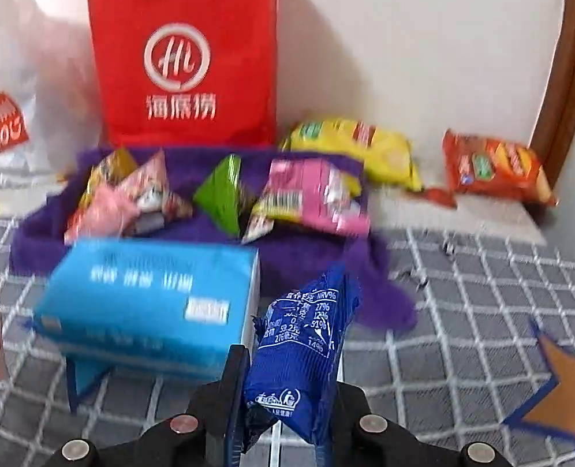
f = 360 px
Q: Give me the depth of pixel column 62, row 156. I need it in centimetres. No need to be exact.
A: 43 centimeters
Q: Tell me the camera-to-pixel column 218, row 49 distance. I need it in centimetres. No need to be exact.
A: 37 centimeters
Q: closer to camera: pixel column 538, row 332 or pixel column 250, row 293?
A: pixel column 250, row 293
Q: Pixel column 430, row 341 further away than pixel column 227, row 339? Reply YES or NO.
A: YES
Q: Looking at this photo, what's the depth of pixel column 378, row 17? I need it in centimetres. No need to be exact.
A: 43 centimeters
